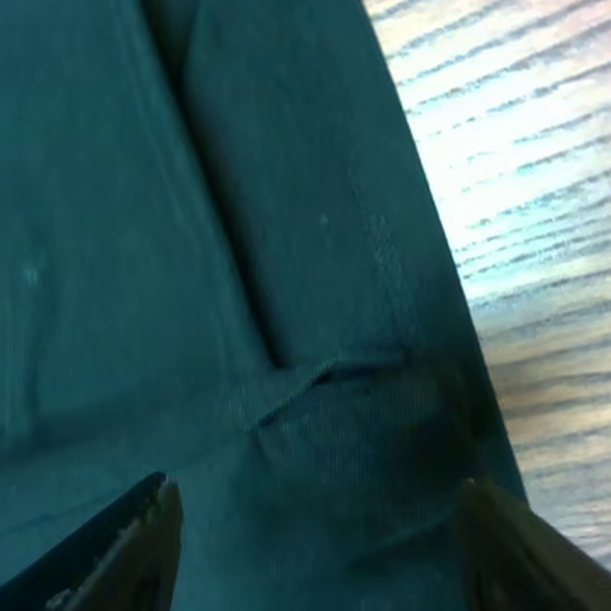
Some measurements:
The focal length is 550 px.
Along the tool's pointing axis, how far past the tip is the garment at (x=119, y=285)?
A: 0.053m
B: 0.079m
B: 0.079m
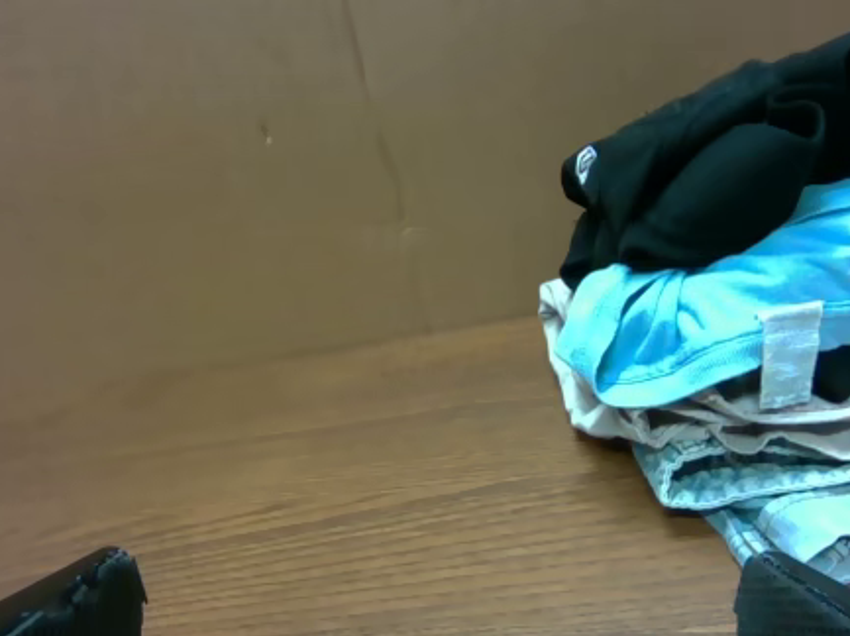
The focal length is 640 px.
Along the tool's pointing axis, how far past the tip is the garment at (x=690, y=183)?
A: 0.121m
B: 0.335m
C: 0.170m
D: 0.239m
D: 0.239m
